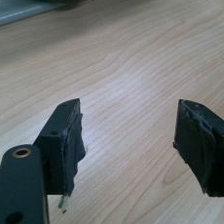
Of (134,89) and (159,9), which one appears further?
(159,9)

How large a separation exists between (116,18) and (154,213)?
226 millimetres

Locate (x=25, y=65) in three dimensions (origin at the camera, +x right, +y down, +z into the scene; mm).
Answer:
(-79, -42, 192)

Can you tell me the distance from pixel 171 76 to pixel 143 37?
0.209 ft

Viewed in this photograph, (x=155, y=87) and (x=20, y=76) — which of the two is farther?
(x=155, y=87)

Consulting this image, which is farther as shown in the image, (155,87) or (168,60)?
(168,60)

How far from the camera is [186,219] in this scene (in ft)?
0.530

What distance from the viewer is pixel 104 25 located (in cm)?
25.4

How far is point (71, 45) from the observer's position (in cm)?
22.1

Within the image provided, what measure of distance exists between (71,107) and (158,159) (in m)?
0.112

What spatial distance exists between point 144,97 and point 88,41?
3.47 inches

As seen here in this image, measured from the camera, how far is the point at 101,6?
0.272 m

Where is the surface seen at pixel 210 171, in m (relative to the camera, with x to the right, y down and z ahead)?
(0.035, 0.022, 0.076)

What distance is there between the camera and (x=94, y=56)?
22.1 centimetres

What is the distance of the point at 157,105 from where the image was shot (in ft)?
0.696

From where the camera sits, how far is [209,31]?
1.031 feet

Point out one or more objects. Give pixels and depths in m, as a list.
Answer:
- tabletop (135, 54): 0.242 m

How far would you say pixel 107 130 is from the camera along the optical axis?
0.594 feet
